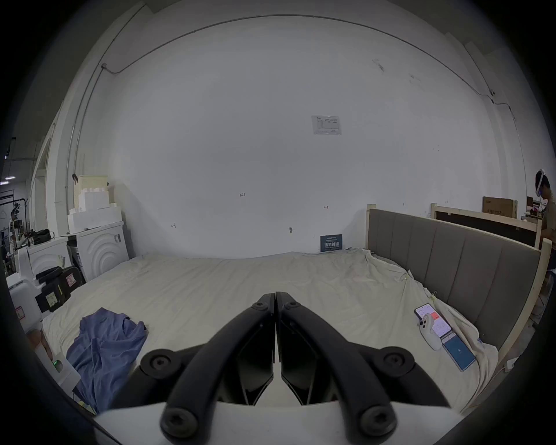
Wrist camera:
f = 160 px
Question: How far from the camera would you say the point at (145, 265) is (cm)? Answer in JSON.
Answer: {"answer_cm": 96.7}

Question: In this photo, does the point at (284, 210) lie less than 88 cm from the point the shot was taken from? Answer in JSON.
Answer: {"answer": false}

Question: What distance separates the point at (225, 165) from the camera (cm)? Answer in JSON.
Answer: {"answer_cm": 115.4}

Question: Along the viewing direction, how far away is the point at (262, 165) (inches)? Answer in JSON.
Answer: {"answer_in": 45.3}

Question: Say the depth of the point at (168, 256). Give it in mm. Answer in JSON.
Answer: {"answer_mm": 1192}

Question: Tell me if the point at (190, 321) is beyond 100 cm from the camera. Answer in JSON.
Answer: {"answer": false}

